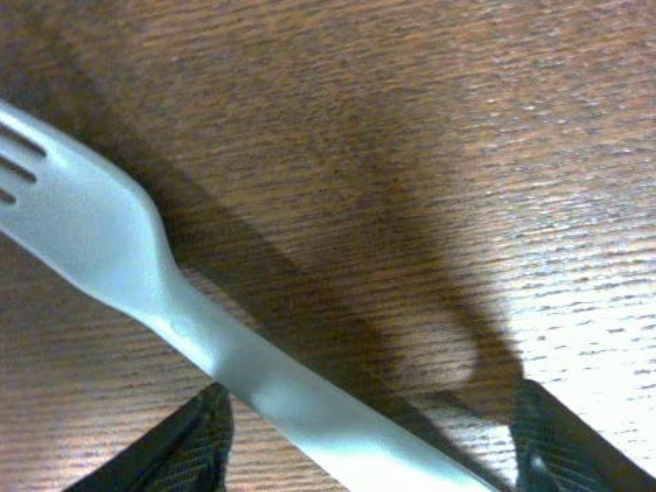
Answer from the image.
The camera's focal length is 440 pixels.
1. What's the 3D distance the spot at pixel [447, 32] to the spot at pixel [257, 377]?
approximately 7.7cm
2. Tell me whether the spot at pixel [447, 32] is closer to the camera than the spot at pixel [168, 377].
yes
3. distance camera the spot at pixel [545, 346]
approximately 9.1cm
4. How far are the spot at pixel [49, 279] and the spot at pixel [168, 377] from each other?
approximately 3.4cm
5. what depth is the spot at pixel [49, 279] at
approximately 10.1cm
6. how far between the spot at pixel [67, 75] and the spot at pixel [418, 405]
approximately 9.9cm
